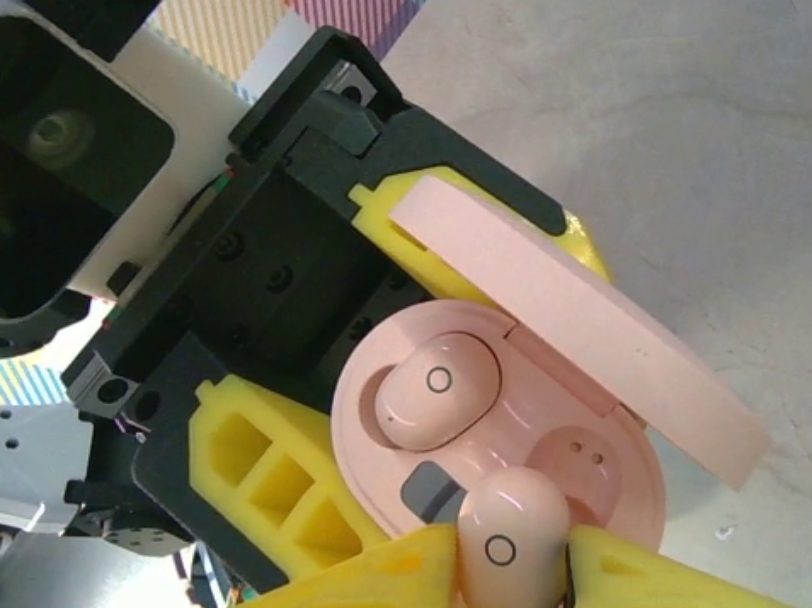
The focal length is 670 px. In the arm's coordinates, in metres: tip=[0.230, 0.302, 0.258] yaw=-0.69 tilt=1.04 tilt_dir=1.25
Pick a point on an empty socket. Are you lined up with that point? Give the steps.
Empty socket: at (583, 453)
Going straight down, the gripper lands at: (513, 564)
Gap right in the picture ≈ 0.007 m
Gap up in the picture ≈ 0.017 m
Picture right, in the arm's axes = (cos(yaw), sin(yaw)) = (cos(-0.69), sin(-0.69)) = (0.771, -0.637)
Picture up, in the arm's axes = (-sin(yaw), cos(yaw)) = (0.637, 0.771)
Move = gap right × picture right + gap up × picture up = 0.007 × (0.771, -0.637) + 0.017 × (0.637, 0.771) = (0.016, 0.009) m
Goal = tip + move = (0.230, 0.302) + (0.016, 0.009) = (0.246, 0.311) m
Distance to move = √(0.016² + 0.009²) = 0.018 m
Lined up (within 0.02 m)? 0.018 < 0.02, so yes
